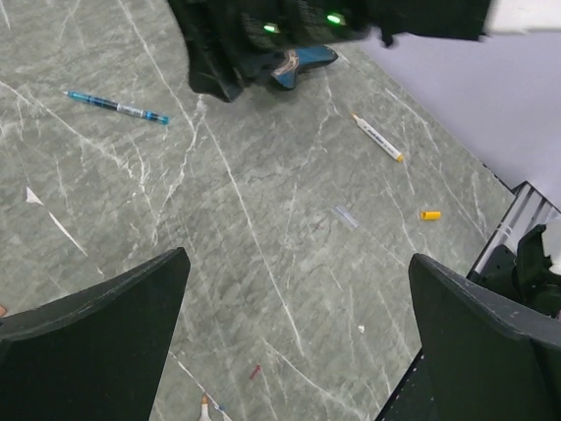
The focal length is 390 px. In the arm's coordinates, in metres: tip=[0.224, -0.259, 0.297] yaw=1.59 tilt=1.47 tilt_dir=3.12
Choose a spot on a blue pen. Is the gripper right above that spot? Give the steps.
Blue pen: pixel (90, 99)
Going straight down, the gripper lands at: (199, 381)
Error right in the image ≈ -0.186 m
Error up in the image ≈ 0.302 m
Image right, in the arm's axes = (cos(yaw), sin(yaw)) = (cos(1.59), sin(1.59)) = (-0.019, 1.000)
Image up, in the arm's axes = (-sin(yaw), cos(yaw)) = (-1.000, -0.019)
Move = error right * image right + error up * image up = -0.186 * (-0.019, 1.000) + 0.302 * (-1.000, -0.019) = (-0.298, -0.192) m
New position = tip + move = (0.224, -0.259) + (-0.298, -0.192) = (-0.074, -0.451) m
Distance to move = sqrt((-0.298)^2 + (-0.192)^2) = 0.354 m
Lined up (within 0.02 m)? 0.354 >= 0.02, so no
